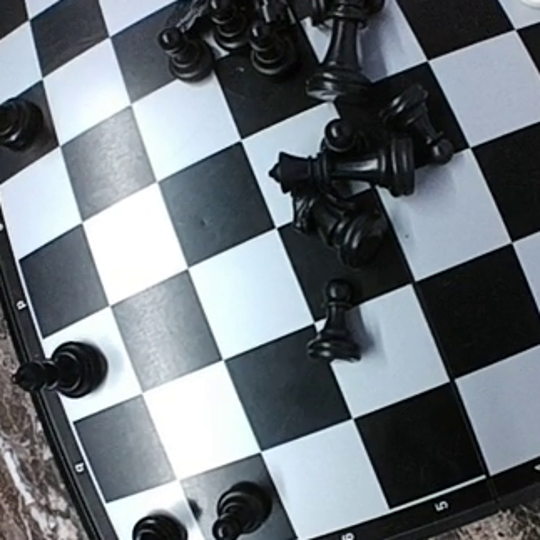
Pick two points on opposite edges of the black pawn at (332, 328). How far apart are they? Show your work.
Physical size ≈ 2.4 cm
Edge pixels: (329, 281), (334, 360)
Size in pixels = √((334 - 329)² + (360 - 281)²) = 79 px
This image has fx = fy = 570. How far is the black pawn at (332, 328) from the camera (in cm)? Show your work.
Depth = focal length · physical size / size in pixels = 570 · 2.4 / 79 = 17.3 cm
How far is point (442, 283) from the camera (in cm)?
16.8
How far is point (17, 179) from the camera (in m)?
0.19
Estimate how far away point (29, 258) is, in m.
0.19
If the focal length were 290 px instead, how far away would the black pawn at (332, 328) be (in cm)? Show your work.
Depth = focal length · physical size / size in pixels = 290 · 2.4 / 79 = 8.8 cm
